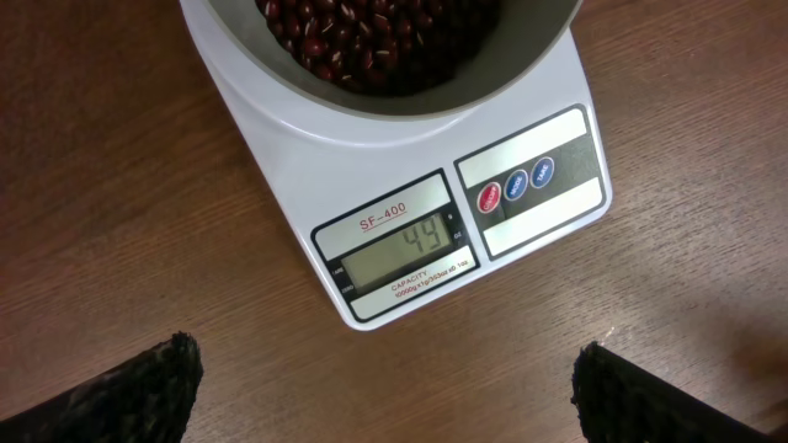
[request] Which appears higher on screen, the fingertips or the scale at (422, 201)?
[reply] the scale at (422, 201)
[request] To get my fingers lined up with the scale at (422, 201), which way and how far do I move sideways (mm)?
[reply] right by 14 mm
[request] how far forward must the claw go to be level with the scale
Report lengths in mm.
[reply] approximately 103 mm
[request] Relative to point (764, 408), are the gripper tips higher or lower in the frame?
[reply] higher
